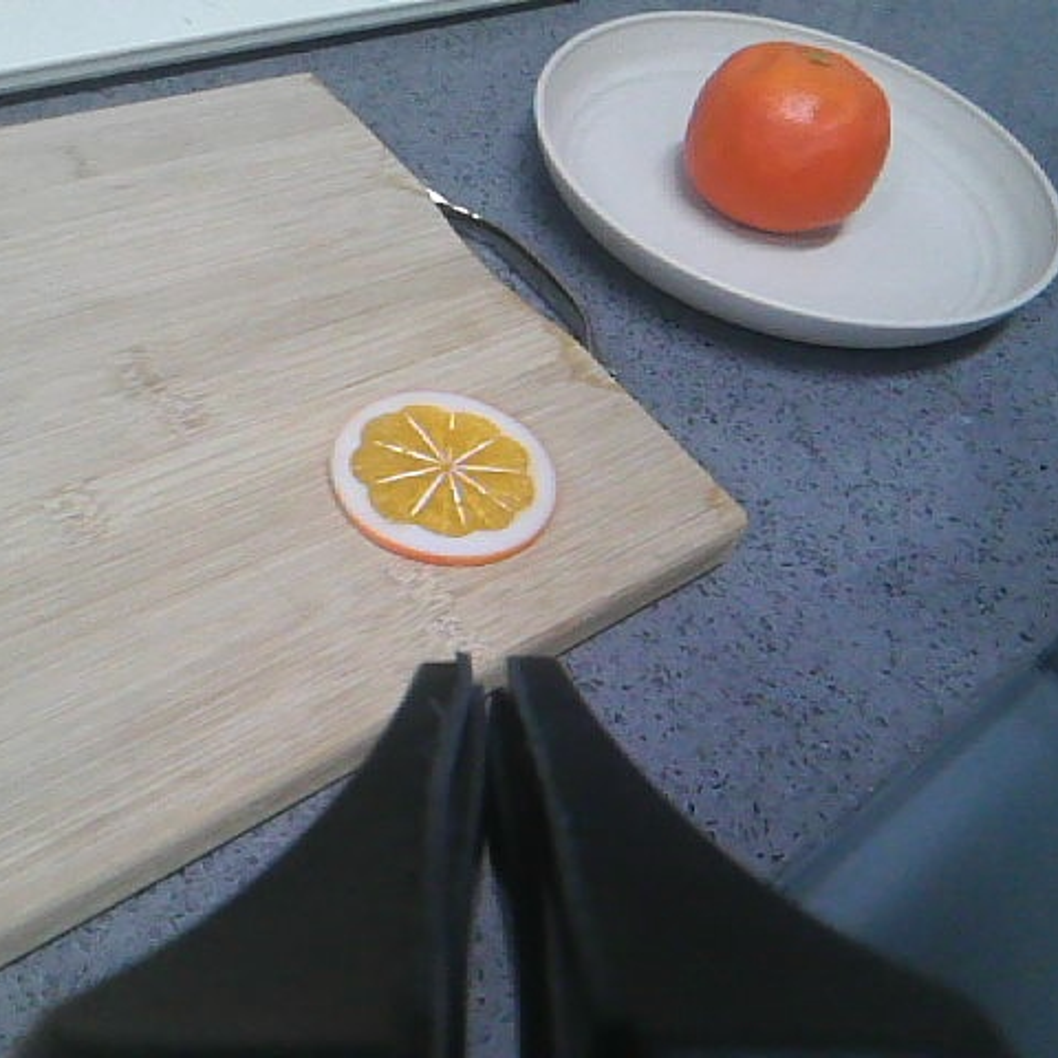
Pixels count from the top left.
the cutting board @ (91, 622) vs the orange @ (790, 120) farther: The orange
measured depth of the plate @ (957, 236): 0.423 metres
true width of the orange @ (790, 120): 0.068 metres
